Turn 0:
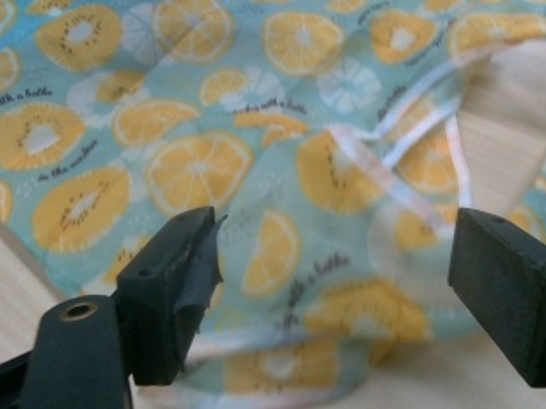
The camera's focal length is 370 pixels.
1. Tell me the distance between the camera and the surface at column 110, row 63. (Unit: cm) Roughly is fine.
It's 24 cm away.
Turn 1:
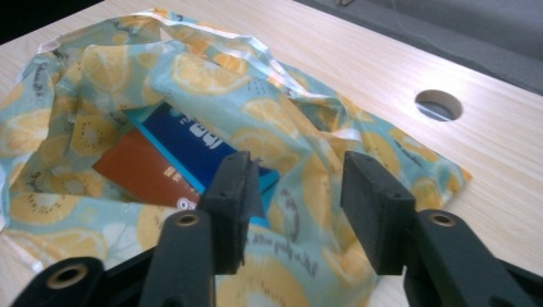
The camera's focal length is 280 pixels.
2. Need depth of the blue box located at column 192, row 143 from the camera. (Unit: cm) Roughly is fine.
23 cm, roughly.
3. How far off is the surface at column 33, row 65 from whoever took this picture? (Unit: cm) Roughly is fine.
Estimated at 22 cm.
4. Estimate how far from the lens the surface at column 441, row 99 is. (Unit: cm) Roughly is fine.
Around 32 cm.
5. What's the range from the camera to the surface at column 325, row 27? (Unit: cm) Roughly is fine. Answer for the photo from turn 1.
That's 41 cm.
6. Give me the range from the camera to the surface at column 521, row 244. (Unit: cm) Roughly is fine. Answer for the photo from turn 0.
Roughly 7 cm from the viewpoint.
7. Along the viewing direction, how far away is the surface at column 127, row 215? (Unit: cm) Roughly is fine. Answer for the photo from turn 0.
About 18 cm.
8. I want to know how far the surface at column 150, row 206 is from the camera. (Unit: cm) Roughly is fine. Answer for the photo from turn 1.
Maybe 17 cm.
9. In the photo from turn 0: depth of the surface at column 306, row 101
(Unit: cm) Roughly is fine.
Approximately 22 cm.
